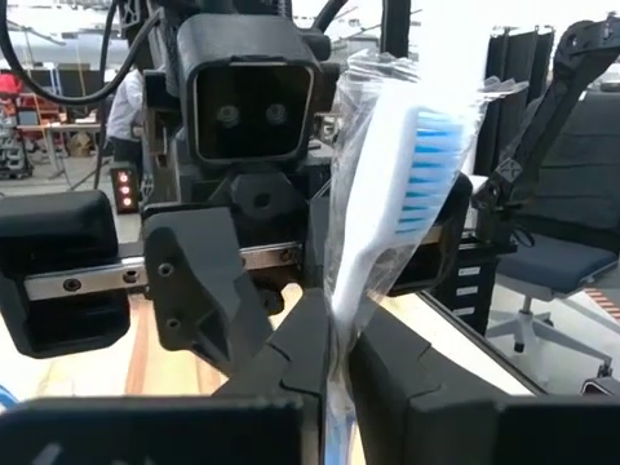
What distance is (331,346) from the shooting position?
3.30 inches

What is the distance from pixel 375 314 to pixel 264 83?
0.10 metres

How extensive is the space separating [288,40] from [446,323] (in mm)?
512

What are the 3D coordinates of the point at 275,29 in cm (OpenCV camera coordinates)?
(-1.4, -8.2, 16.9)

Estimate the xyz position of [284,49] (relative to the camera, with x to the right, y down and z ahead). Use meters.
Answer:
(-0.010, -0.069, 0.158)

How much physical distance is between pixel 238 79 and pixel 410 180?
0.10 meters

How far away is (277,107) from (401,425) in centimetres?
13.2

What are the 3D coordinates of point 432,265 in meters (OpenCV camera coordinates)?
(0.059, 0.016, 0.206)

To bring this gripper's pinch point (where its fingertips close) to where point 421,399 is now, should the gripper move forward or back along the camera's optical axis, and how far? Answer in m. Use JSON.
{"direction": "back", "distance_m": 0.052}

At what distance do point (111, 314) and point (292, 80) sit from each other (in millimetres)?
118

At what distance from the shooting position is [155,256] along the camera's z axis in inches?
5.68

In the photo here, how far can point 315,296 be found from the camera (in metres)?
0.10

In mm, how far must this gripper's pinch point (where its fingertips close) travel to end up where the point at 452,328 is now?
513

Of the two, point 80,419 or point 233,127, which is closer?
point 80,419

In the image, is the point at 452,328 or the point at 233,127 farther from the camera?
the point at 452,328

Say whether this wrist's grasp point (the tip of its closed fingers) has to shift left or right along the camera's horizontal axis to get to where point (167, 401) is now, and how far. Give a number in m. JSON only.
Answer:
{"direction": "left", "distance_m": 0.019}

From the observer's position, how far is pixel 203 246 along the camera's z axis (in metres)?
0.14

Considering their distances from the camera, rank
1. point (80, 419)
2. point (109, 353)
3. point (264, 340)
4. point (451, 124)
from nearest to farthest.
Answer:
1. point (80, 419)
2. point (451, 124)
3. point (264, 340)
4. point (109, 353)

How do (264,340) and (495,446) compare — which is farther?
(264,340)

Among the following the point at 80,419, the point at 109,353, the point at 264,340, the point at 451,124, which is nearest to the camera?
the point at 80,419

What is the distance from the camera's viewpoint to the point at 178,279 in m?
0.15

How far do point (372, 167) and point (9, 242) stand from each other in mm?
129

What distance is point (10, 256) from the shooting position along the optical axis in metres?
0.14

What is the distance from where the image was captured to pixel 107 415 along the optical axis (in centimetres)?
3.4

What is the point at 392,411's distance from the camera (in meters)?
0.07

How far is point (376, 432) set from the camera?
7.3 centimetres

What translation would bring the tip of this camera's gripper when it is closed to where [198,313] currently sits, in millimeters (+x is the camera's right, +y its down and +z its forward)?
(-48, 10, 45)
